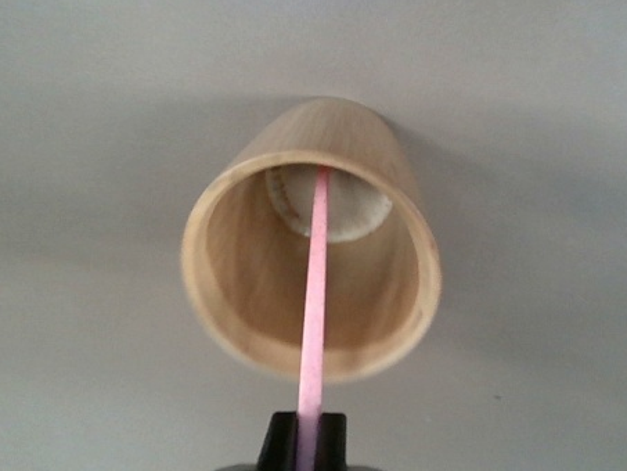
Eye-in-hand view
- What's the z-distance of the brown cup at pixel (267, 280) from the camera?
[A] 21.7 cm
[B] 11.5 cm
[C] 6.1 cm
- A
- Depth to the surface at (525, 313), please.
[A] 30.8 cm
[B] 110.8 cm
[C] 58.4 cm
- A
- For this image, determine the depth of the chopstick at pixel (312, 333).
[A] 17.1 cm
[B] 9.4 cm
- A
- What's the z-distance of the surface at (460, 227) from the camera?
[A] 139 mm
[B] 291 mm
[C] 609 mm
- B
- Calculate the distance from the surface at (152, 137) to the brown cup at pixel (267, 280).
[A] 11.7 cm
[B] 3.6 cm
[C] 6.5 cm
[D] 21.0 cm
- A
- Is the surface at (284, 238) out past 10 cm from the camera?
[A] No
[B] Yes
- B
